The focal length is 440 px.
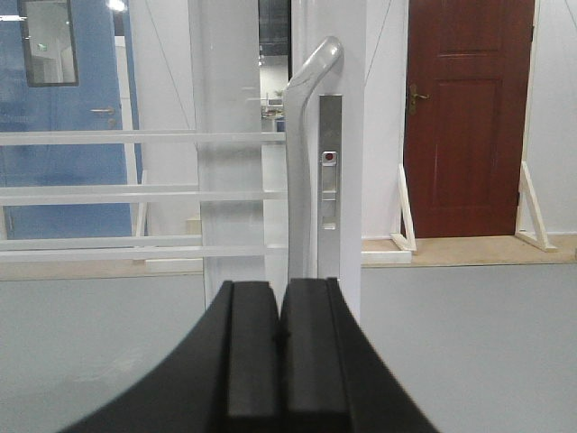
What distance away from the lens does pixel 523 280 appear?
2420 mm

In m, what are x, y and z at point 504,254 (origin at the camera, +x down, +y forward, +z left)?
(0.366, 2.822, -1.422)

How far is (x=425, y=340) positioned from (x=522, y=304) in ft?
2.059

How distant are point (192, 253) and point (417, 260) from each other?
2509 millimetres

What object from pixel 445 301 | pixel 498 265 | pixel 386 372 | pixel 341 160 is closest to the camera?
pixel 386 372

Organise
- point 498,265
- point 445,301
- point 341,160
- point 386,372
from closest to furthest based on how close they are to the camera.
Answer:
point 386,372 < point 341,160 < point 445,301 < point 498,265

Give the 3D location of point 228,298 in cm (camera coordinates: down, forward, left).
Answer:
(2.5, 10.8, 1.2)

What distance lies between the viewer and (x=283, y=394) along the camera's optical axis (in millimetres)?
79

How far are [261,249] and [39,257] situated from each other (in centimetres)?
30.0

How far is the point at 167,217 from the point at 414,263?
244.9cm

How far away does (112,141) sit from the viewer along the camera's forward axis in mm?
548

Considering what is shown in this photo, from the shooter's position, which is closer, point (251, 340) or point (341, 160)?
point (251, 340)

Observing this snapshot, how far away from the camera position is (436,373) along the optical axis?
1.678m

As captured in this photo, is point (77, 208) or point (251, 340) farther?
point (77, 208)

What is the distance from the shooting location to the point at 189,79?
54.6cm

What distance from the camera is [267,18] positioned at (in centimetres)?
53.8

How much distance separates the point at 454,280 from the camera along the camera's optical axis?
2.468 metres

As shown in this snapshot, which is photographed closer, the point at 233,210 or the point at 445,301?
the point at 233,210

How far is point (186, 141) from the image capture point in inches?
20.00

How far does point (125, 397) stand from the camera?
7.5 centimetres

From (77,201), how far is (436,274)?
7.848 ft

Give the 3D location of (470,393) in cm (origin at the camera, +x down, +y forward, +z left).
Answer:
(68.0, 155.2, -66.3)
